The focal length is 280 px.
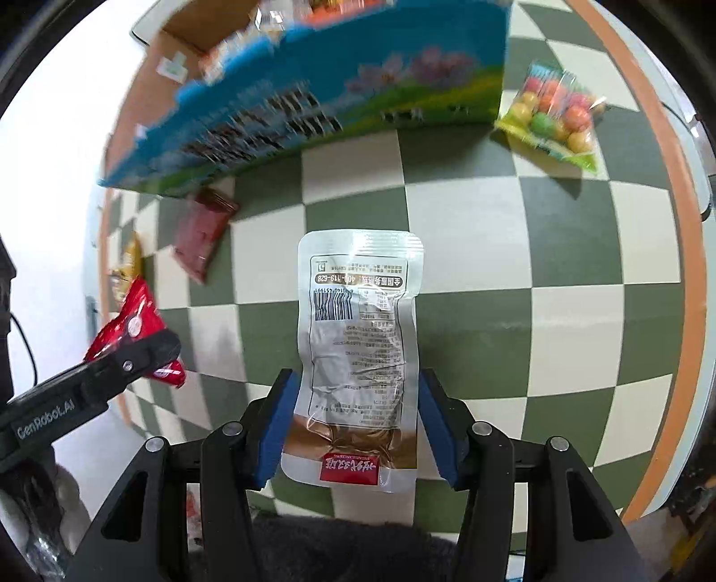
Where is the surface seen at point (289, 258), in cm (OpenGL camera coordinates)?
(-5.1, 3.5, -20.3)

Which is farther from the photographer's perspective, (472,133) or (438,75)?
(472,133)

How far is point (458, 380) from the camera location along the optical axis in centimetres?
16.4

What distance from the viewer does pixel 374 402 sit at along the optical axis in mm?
122

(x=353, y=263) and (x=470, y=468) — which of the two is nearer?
(x=470, y=468)

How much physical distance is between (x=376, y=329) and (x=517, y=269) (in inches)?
3.93

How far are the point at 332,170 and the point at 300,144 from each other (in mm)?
35

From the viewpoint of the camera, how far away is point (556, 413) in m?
0.14

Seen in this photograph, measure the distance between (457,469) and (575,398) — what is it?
141 millimetres

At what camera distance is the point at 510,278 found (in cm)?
14.9

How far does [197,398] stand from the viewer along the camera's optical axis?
0.27 meters

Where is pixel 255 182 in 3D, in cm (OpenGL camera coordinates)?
(-8.8, 10.6, -21.2)

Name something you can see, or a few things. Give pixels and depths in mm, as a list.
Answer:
- silver pouch (358, 340): 119 mm

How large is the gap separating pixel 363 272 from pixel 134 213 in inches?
17.01

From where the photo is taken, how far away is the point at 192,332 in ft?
0.84

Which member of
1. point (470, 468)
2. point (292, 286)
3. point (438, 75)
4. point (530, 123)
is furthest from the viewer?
point (292, 286)

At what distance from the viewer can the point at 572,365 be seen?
5.37 inches

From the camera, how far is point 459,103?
12.9 cm
